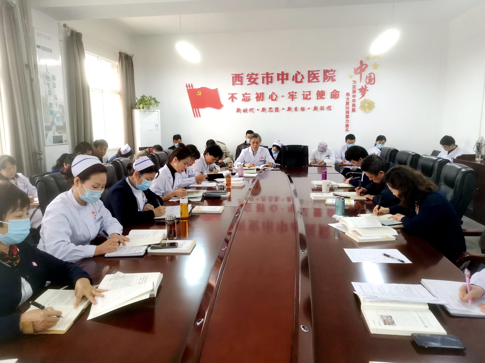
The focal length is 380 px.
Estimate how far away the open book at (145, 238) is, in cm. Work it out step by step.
Edge pixels: (126, 236), (166, 235)
True size ≈ 24.1 cm
Apparent size = √((166 - 126)² + (236 - 235)²) = 40 px
Depth = focal length × true size / apparent size = 380 × 24.1 / 40 = 228.9 cm
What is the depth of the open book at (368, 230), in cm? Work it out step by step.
Edge pixels: (345, 231), (395, 230)
True size ≈ 31.1 cm
Apparent size = √((395 - 345)² + (231 - 230)²) = 50 px
Depth = focal length × true size / apparent size = 380 × 31.1 / 50 = 236.4 cm
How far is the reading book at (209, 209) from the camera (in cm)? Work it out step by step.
Edge pixels: (192, 209), (223, 209)
True size ≈ 25.5 cm
Apparent size = 223 - 192 = 31 px
Depth = focal length × true size / apparent size = 380 × 25.5 / 31 = 312.6 cm
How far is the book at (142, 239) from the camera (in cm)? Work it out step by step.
Edge pixels: (126, 236), (165, 235)
True size ≈ 24.0 cm
Apparent size = √((165 - 126)² + (236 - 235)²) = 39 px
Depth = focal length × true size / apparent size = 380 × 24.0 / 39 = 233.8 cm
